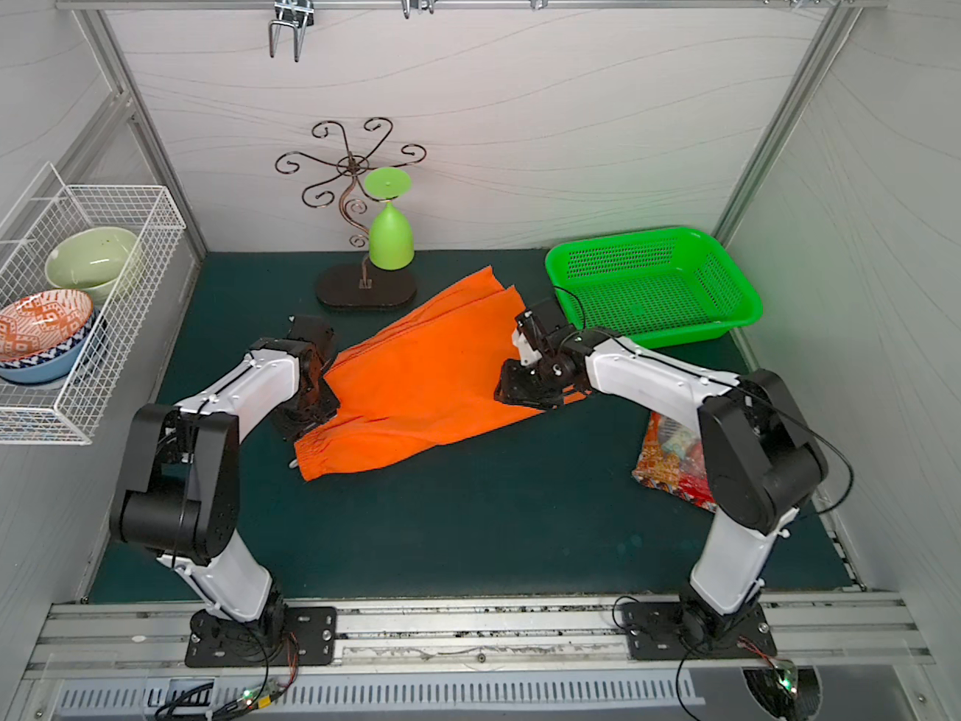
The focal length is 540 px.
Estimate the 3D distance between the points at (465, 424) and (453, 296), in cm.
29.9
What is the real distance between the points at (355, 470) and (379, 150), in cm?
54.7
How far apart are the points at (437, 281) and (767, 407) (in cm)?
72.8
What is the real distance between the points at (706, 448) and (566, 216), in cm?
76.7
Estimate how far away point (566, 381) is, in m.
0.705
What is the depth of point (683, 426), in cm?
56.7
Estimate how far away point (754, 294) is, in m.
1.062
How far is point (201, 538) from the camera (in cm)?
46.3
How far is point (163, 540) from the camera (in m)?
0.467
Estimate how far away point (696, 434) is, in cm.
51.8
